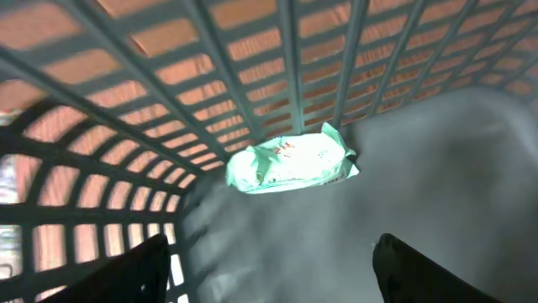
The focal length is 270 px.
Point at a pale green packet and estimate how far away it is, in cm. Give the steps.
Position in the image: (292, 160)
Opposite edges: (227, 183), (346, 147)
Apparent size = √((346 − 227)² + (183 − 147)²) = 124 px
Actual size ≈ 11.3 cm
Distance from the camera = focal length × actual size ÷ apparent size = 270 × 11.3 ÷ 124 = 24.6 cm
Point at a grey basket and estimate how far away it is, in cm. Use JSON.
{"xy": [437, 151], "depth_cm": 26.4}
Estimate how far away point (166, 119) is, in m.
0.173
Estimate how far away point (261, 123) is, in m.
0.216
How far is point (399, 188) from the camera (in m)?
0.260
